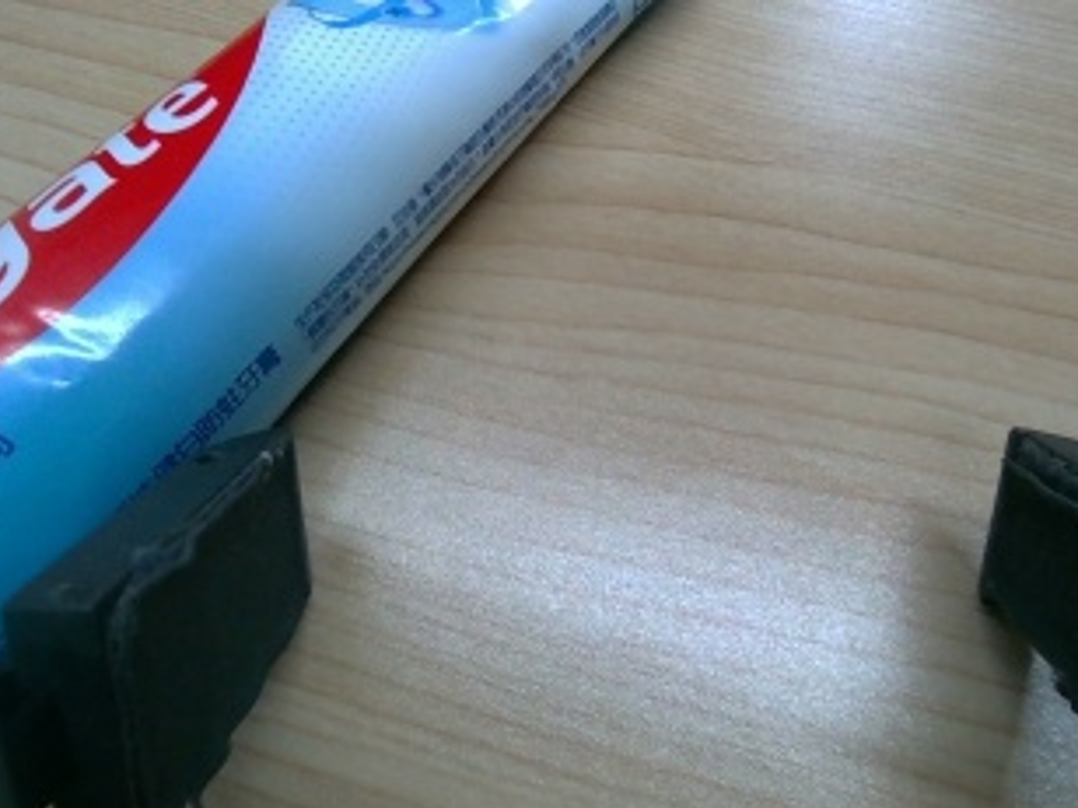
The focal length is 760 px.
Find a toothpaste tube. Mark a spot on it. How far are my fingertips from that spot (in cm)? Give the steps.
Where the fingertips would meet: pixel (636, 463), depth ~ 11.2 cm
Toothpaste tube: pixel (120, 337), depth ~ 8.3 cm
Forward = object depth - fingertip depth = 8.3 - 11.2 = -2.9 cm
Right of the fingertips ~ -5.9 cm
Down from the fingertips ~ -1.5 cm
Distance = sqrt(forward**2 + right**2 + down**2) = sqrt((-2.9)**2 + (-5.9)**2 + (-1.5)**2) = 6.7 cm
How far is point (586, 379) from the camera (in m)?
0.12
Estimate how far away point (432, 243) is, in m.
0.12
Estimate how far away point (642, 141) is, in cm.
13.8
